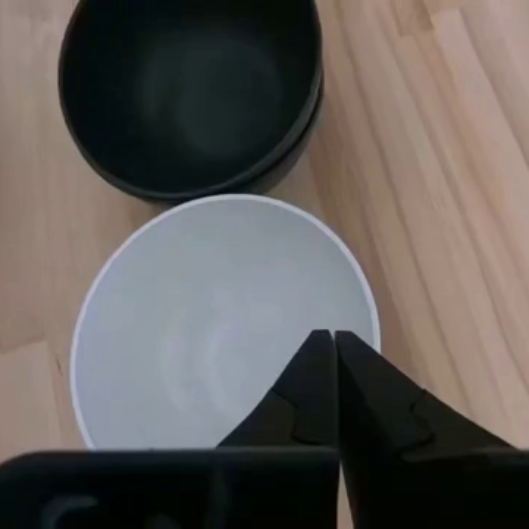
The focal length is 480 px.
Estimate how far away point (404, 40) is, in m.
0.358
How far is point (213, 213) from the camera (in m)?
0.247
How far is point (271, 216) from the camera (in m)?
0.241
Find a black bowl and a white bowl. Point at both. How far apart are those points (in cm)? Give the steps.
Black bowl: at (191, 72), depth ≈ 31.8 cm
White bowl: at (234, 276), depth ≈ 28.4 cm
Offset across the image ≈ 14.1 cm
Depth offset = 31.8 − 28.4 = 3.4 cm
Straight-line distance = √(offset across the image² + depth offset²) = √(14.1² + 3.4²) = 14.5 cm
